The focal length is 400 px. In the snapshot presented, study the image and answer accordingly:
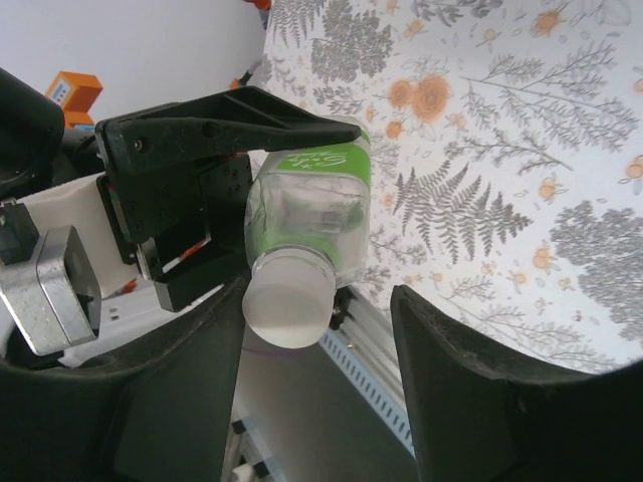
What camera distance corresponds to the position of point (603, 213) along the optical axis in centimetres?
29.6

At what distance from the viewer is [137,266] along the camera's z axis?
21.5 centimetres

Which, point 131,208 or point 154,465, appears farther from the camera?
point 131,208

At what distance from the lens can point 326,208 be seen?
17.2cm

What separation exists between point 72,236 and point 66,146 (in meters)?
0.10

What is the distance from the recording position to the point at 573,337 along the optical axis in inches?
12.64

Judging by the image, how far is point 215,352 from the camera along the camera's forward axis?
0.10 m

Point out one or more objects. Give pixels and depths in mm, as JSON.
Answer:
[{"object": "whitish cap", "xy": [288, 311], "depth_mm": 136}]

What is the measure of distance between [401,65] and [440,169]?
0.414 feet

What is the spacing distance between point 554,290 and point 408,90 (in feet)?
0.82

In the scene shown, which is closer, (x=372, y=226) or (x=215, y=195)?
(x=215, y=195)

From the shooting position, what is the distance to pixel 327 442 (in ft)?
2.05

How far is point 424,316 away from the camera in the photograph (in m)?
0.11

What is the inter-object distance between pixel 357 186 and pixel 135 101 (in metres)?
0.60

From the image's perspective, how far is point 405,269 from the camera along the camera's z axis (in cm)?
45.8

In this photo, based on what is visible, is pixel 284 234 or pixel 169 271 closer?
pixel 284 234

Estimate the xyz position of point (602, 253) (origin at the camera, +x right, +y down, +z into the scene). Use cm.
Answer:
(21.3, 1.1, 29.9)

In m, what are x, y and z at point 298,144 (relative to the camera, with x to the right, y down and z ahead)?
(-0.013, -0.050, 0.205)
